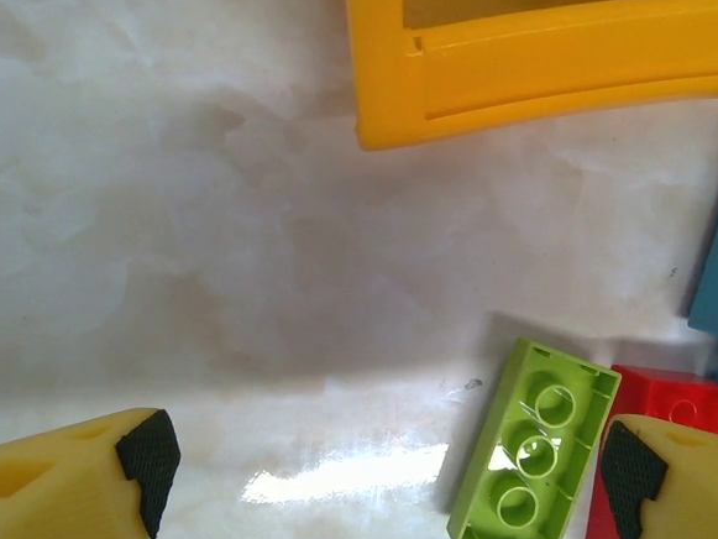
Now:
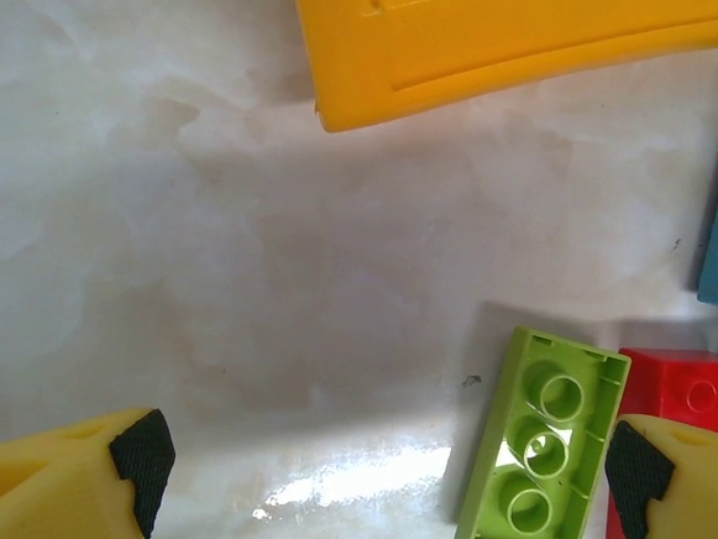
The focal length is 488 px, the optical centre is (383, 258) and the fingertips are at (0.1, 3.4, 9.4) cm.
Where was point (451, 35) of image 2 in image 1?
[482, 75]
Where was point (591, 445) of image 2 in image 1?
[578, 451]
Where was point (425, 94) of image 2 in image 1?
[455, 124]
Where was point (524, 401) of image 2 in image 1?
[520, 406]
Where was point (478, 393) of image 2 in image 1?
[478, 396]
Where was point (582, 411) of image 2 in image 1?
[573, 419]
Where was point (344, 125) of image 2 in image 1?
[379, 145]
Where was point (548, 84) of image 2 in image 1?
[565, 119]
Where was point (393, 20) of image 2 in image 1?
[432, 59]
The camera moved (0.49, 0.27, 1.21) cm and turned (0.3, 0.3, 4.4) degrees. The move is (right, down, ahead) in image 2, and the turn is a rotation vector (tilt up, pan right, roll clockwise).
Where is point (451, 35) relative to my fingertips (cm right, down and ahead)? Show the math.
Match in image 1: (482, 75)
Lens distortion: small
With the camera's turn undone = (482, 75) rotated by (-0.3, -0.3, -4.4) degrees = (465, 71)
Shift in y = 71 - 35 = 36 px
Pixels from centre = 71 - 258 = -187 px
Depth = (focal length * move down - pixels from centre * move ahead) / shift = (488 * 0.27 - (-187) * 1.21) / 36 = (131.76 - (-226.27)) / 36 = 358.03 / 36 = 9.9 cm
Right of the camera = (x - centre x) * depth / focal length = (451 - 383) * 9.9 / 488 = 1.4 cm
Down from the camera = (y - centre y) * depth / focal length = (35 - 258) * 9.9 / 488 = -4.5 cm
From the fingertips = (right, down, depth) - fingertips = (1.4, -4.5, 9.9) - (0.1, 3.4, 9.4) = (1.3, -7.9, 0.5) cm
If I closed now, would that point be between the fingertips? no
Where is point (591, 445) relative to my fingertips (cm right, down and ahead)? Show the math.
Match in image 1: (578, 451)
Lens distortion: small
With the camera's turn undone = (578, 451) rotated by (-0.3, -0.3, -4.4) degrees = (590, 438)
Shift in y = 438 - 445 = -7 px, too small to triangulate
Depth ~ 13.6 cm
Right of the camera = (x - centre x) * depth / focal length = (591 - 383) * 13.6 / 488 = 5.8 cm
Down from the camera = (y - centre y) * depth / focal length = (445 - 258) * 13.6 / 488 = 5.2 cm
From the fingertips = (right, down, depth) - fingertips = (5.8, 5.2, 13.6) - (0.1, 3.4, 9.4) = (5.7, 1.8, 4.2) cm
If I closed now, would that point be between the fingertips? no
